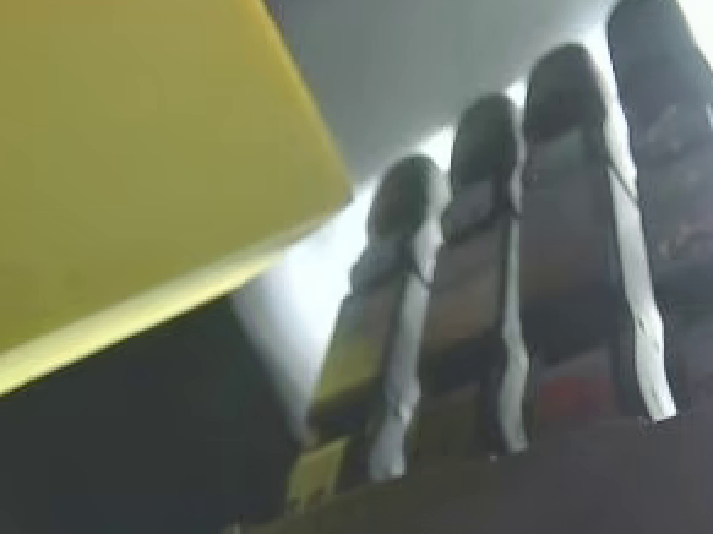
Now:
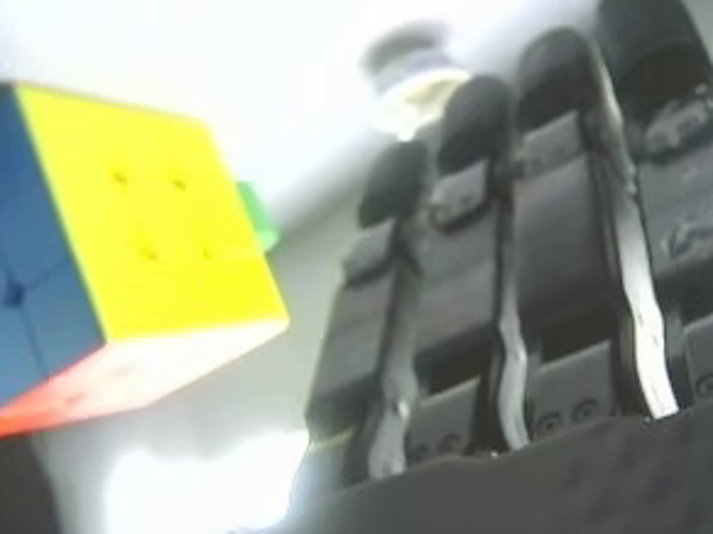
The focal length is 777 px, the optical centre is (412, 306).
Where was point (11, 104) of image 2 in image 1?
out of view
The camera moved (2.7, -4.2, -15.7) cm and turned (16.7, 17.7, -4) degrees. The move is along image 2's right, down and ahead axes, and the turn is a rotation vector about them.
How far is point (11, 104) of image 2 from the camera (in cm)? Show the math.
Match in image 1: out of view, so can't triangulate
Estimated depth: about 20.1 cm
